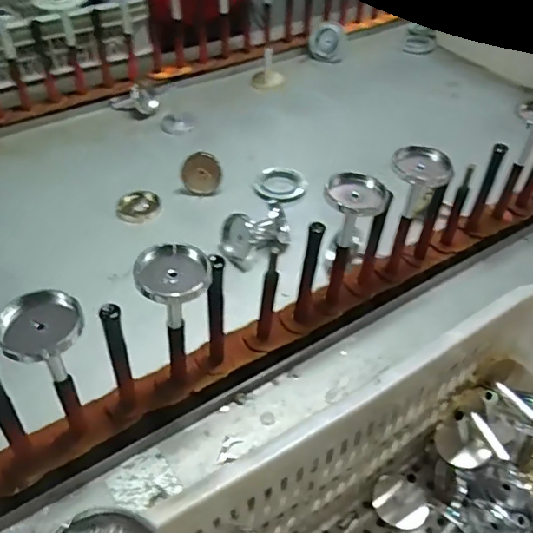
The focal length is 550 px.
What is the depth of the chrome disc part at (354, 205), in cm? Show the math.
Edges: (349, 171), (349, 248)
Physical size ≈ 8.2 cm
Size in pixels = 248 - 171 = 77 px
Distance from the camera = focal length * physical size / size in pixels = 550 * 8.2 / 77 = 58.6 cm
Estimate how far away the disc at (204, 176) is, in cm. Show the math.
Edges: (201, 151), (201, 196)
Physical size ≈ 7.2 cm
Size in pixels = 196 - 151 = 45 px
Distance from the camera = focal length * physical size / size in pixels = 550 * 7.2 / 45 = 88.0 cm
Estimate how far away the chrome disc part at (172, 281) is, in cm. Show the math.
Edges: (172, 243), (173, 329)
Physical size ≈ 7.8 cm
Size in pixels = sqrt((173 - 172)^2 + (329 - 243)^2) = 86 px
Distance from the camera = focal length * physical size / size in pixels = 550 * 7.8 / 86 = 49.9 cm
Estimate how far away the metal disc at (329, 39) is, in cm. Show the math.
Edges: (326, 22), (326, 62)
Physical size ≈ 9.3 cm
Size in pixels = 62 - 22 = 40 px
Distance from the camera = focal length * physical size / size in pixels = 550 * 9.3 / 40 = 127.9 cm
